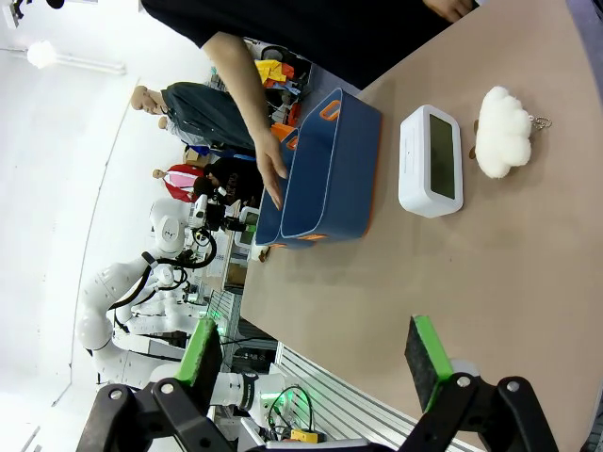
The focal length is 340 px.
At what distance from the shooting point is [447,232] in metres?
0.408

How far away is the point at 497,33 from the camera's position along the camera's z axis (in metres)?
0.357

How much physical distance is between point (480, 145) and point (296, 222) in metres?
0.447

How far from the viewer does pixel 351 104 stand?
0.572 metres

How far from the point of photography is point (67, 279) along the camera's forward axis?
14.213 feet

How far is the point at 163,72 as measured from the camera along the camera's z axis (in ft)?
16.314

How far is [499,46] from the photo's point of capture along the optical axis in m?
0.355

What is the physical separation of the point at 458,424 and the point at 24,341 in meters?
5.940

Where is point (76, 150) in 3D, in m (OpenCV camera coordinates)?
(-3.666, -1.343, 4.590)

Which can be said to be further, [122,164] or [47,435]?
[122,164]

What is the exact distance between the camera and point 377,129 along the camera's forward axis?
604 mm

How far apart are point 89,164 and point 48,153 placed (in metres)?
0.790

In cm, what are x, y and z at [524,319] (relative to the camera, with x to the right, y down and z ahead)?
(21.9, 8.6, 27.8)

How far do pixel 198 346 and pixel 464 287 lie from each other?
32.7 centimetres

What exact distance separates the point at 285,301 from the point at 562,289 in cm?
68.9

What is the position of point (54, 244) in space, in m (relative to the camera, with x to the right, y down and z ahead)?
(-3.832, 0.181, 4.291)

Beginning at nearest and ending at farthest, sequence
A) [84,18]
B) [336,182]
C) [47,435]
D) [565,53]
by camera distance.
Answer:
[565,53], [336,182], [47,435], [84,18]

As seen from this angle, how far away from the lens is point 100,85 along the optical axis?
4.789 metres

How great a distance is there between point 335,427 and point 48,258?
17.289ft

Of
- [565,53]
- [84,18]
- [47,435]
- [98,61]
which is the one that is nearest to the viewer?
[565,53]

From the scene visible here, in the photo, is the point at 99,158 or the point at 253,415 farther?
the point at 99,158

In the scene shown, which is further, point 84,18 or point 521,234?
point 84,18

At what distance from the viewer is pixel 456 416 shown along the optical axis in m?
0.086
